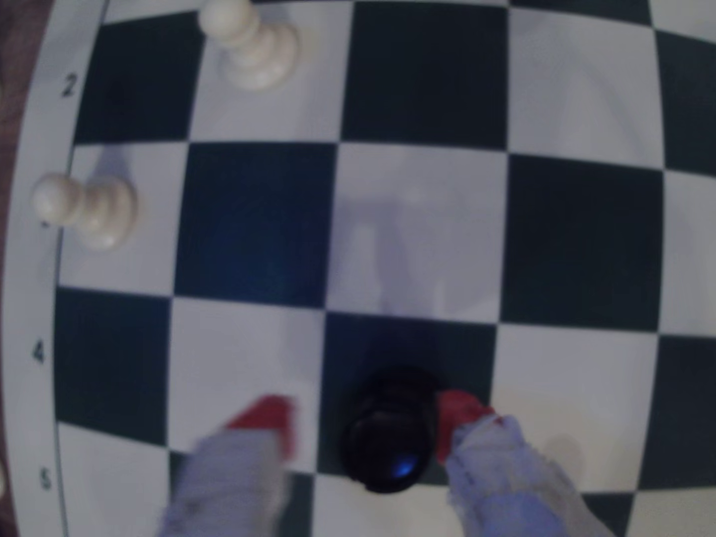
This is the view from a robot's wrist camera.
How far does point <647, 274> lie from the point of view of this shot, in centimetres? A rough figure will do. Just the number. 12
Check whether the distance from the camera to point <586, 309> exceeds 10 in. no
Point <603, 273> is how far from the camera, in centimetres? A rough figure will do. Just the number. 12
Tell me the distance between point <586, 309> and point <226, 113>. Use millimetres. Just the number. 94
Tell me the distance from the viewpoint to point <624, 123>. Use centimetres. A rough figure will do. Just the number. 13
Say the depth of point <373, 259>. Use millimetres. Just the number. 132
